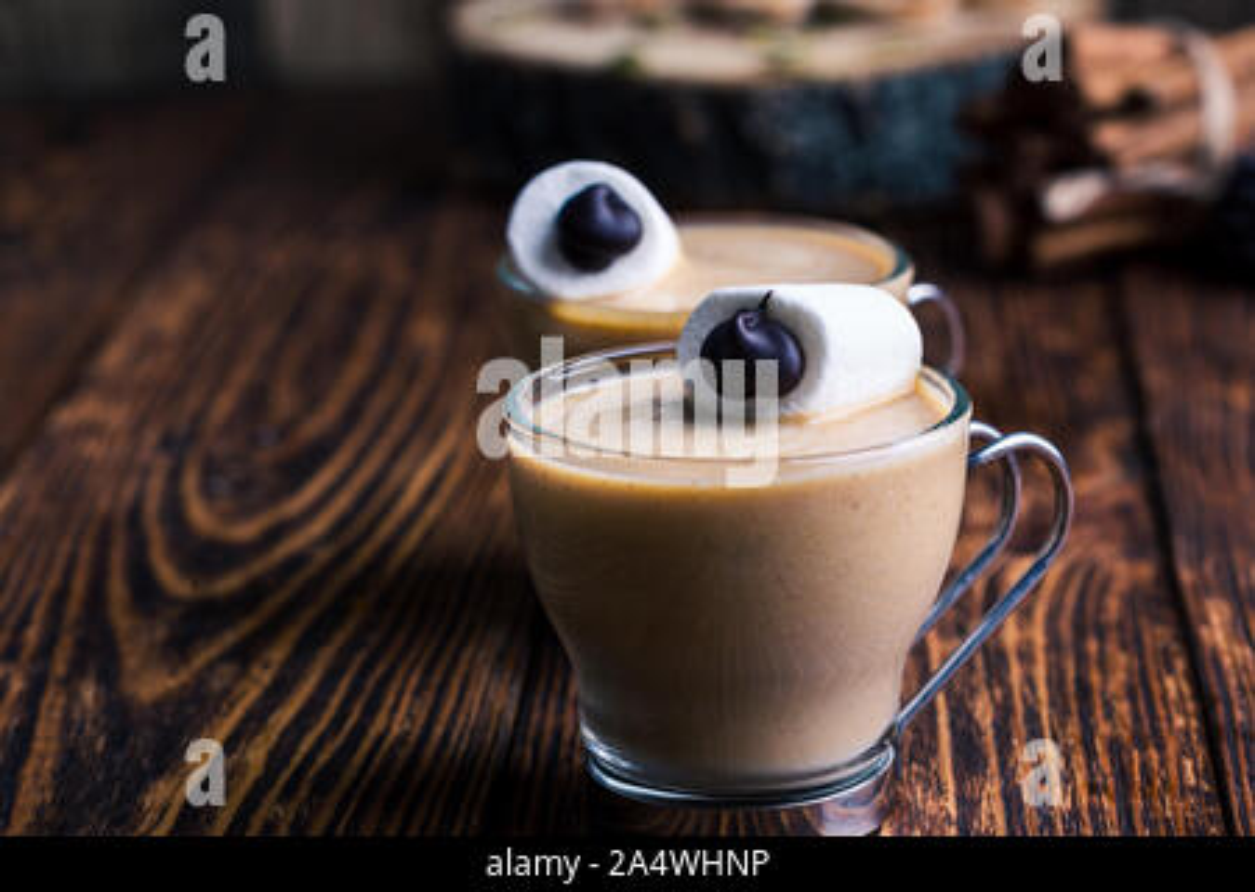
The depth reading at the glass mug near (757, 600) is 20 inches.
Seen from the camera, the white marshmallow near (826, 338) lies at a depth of 21 inches.
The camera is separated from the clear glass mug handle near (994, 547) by 21 inches.
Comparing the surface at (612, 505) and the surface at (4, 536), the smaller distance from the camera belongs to the surface at (612, 505).
